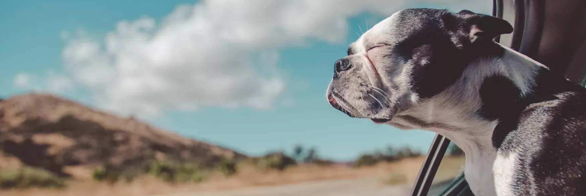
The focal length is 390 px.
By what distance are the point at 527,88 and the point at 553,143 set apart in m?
0.19

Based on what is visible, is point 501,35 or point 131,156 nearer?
point 501,35

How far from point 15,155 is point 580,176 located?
21180mm

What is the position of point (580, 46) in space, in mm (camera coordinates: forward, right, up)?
(1718, 1273, 227)

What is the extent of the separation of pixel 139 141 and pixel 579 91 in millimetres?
21736

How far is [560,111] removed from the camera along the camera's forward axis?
112 cm

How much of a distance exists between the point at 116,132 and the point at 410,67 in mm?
22313

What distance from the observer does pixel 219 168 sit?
643 inches

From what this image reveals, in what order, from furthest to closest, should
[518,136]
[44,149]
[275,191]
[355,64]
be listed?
[44,149]
[275,191]
[355,64]
[518,136]

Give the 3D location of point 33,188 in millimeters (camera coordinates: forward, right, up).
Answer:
(12723, -8282, -2895)

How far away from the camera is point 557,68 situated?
172 cm

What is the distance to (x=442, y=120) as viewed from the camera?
133 cm

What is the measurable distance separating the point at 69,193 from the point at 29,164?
5.83 meters

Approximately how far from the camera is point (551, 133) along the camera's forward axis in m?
1.09

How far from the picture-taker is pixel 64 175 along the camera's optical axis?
16691 millimetres

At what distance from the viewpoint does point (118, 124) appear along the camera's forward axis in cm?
2184

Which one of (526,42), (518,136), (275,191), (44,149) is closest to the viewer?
(518,136)

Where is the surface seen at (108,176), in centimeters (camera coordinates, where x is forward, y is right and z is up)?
(1495, -696, -296)

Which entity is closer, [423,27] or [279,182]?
[423,27]

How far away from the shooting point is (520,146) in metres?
1.12

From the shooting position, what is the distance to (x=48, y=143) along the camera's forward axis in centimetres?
1920

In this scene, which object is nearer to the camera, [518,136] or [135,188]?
[518,136]

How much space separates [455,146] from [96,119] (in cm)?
2333
